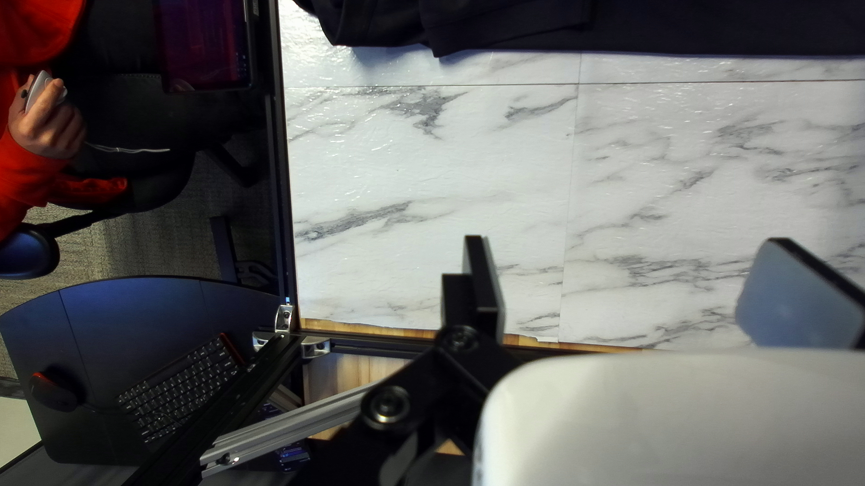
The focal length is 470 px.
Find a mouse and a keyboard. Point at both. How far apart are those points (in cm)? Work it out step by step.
Mouse: at (54, 393), depth ≈ 92.3 cm
Keyboard: at (180, 388), depth ≈ 86.3 cm
Difference in the image plane ≈ 27.7 cm
Depth difference = 92.3 - 86.3 = 6.0 cm
Straight-line distance = √(difference in the image plane² + depth difference²) = √(27.7² + 6.0²) = 28.3 cm
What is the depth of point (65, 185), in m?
0.958
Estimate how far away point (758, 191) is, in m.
0.460
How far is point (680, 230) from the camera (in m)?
0.481
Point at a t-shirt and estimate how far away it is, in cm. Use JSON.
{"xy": [514, 22], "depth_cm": 44.6}
